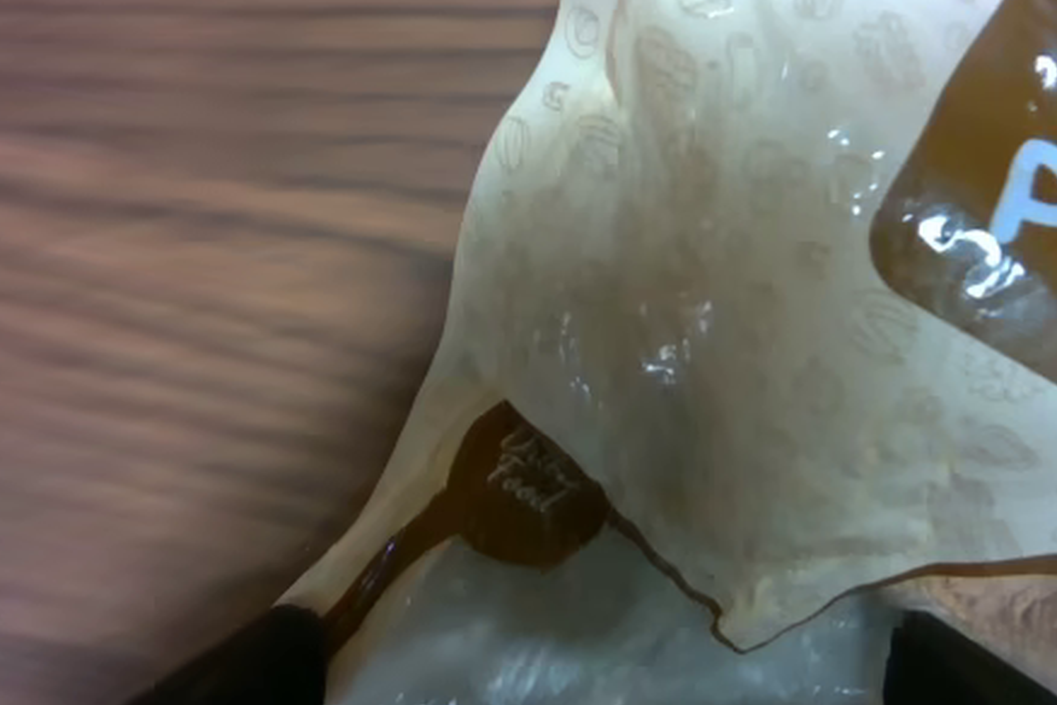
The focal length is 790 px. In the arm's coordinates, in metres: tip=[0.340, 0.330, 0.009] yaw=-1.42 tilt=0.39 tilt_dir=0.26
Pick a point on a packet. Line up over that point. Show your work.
Packet: pixel (920, 249)
Going straight down, the gripper lands at: (611, 631)
Error right in the picture ≈ 0.039 m
Error up in the picture ≈ 0.050 m
Picture right, in the arm's axes = (cos(yaw), sin(yaw)) = (cos(-1.42), sin(-1.42)) = (0.150, -0.989)
Picture up, in the arm's axes = (-sin(yaw), cos(yaw)) = (0.989, 0.150)
Move = error right × picture right + error up × picture up = 0.039 × (0.150, -0.989) + 0.050 × (0.989, 0.150) = (0.055, -0.031) m
Target = tip + move = (0.340, 0.330) + (0.055, -0.031) = (0.395, 0.299) m
Length of the move = √(0.055² + (-0.031)²) = 0.063 m
Already lined up (within 0.02 m)? 0.063 ≥ 0.02, so no
